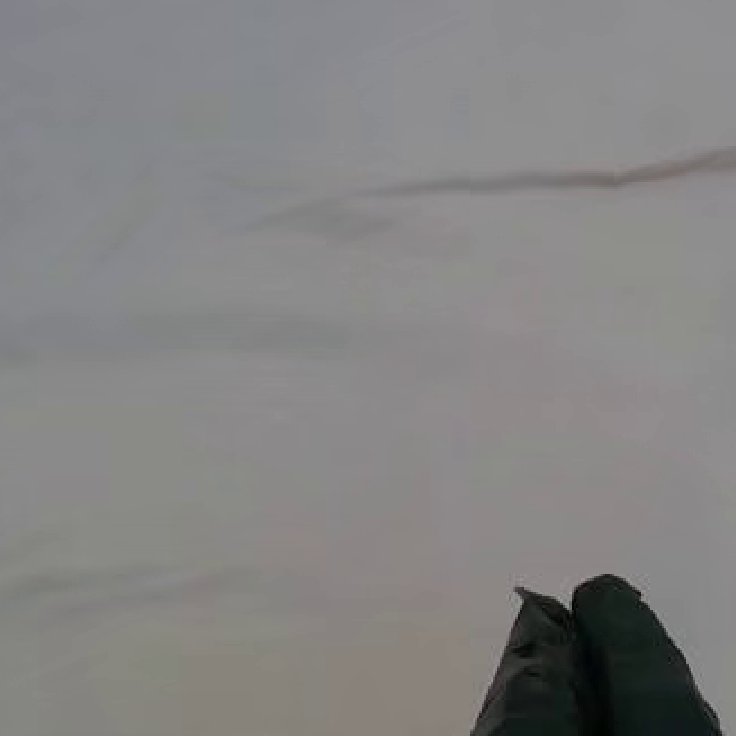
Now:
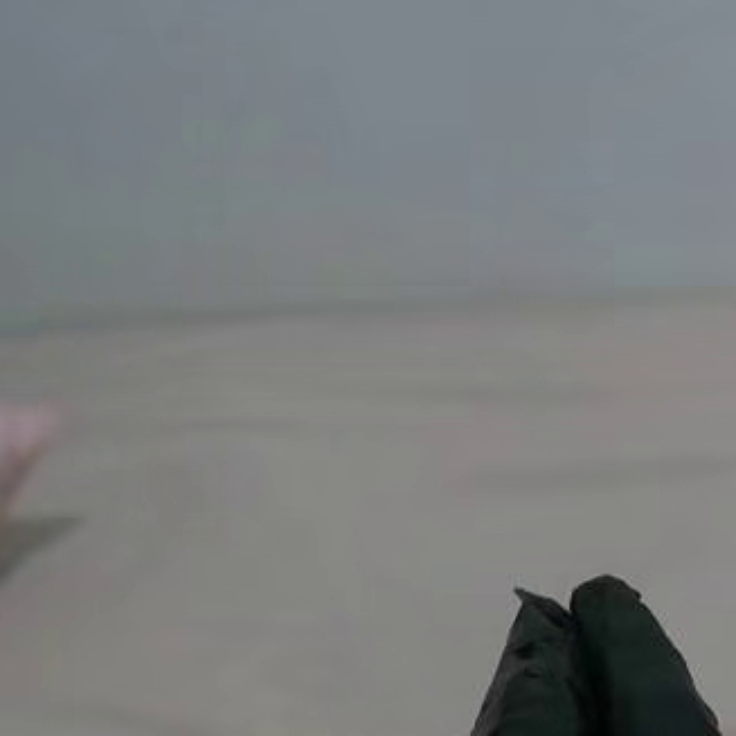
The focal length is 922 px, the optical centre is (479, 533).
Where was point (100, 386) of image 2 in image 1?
out of view
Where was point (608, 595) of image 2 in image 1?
on the gripper
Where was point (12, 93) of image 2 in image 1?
out of view
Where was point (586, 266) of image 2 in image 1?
out of view
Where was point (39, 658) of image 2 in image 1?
out of view
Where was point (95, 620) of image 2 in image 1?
out of view
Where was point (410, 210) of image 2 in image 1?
out of view
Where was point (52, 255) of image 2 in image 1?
out of view
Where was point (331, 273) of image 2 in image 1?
out of view
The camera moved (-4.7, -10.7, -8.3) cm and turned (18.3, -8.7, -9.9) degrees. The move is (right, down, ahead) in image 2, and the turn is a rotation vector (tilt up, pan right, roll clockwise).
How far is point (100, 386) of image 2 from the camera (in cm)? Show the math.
Match in image 1: out of view, so can't triangulate
Estimated depth ≈ 77.3 cm
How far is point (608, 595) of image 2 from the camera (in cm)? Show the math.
Match in image 1: it moves with the camera, so can't triangulate
Estimated depth ≈ 9.6 cm
